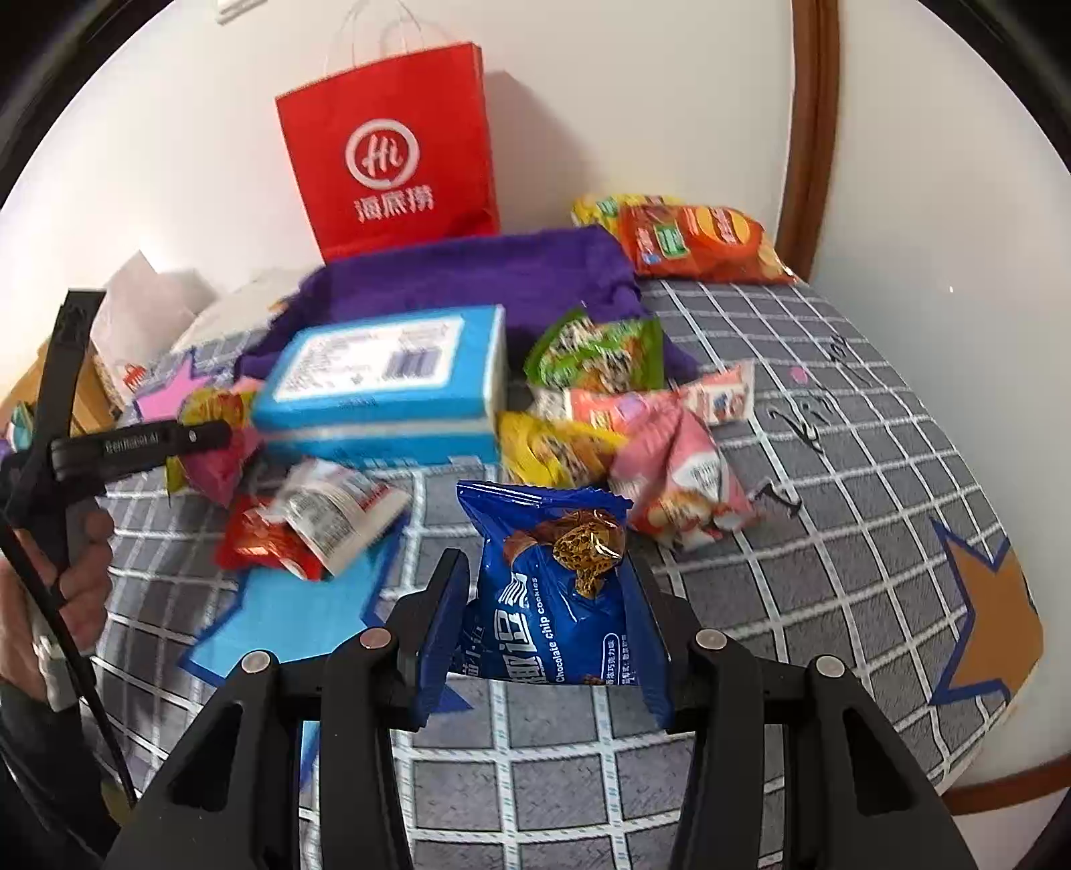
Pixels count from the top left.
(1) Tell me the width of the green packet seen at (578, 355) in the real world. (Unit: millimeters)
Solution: 39 mm
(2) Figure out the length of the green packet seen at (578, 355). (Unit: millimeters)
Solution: 75 mm
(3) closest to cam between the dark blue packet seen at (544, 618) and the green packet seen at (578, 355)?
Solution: the dark blue packet
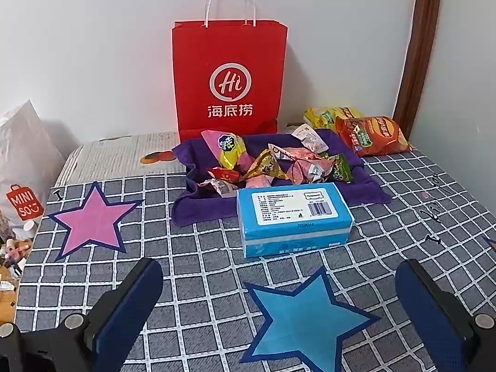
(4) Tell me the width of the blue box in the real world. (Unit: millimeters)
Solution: 101 mm
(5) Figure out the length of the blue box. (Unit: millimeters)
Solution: 158 mm
